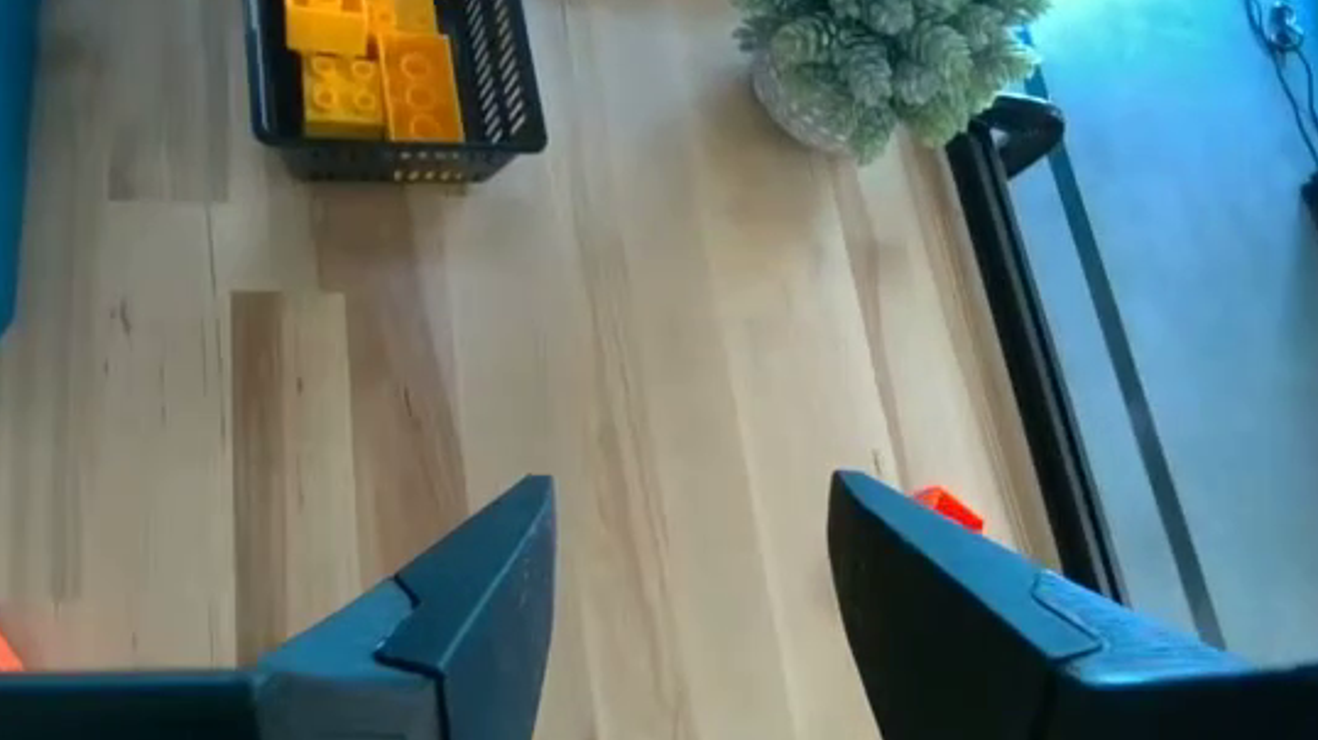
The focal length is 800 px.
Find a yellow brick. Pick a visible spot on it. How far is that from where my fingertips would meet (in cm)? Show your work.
Where the fingertips would meet: pixel (704, 504), depth ≈ 10.9 cm
Yellow brick: pixel (341, 89), depth ≈ 33.9 cm
Forward = object depth - fingertip depth = 33.9 - 10.9 = 23.0 cm
Right of the fingertips ≈ -13.3 cm
Down from the fingertips ≈ -13.8 cm
Total distance = √(forward² + right² + down²) = √(23.0² + (-13.3)² + (-13.8)²) = 29.9 cm
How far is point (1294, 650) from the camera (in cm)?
174.5
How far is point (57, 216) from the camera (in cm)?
30.6
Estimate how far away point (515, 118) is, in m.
0.348
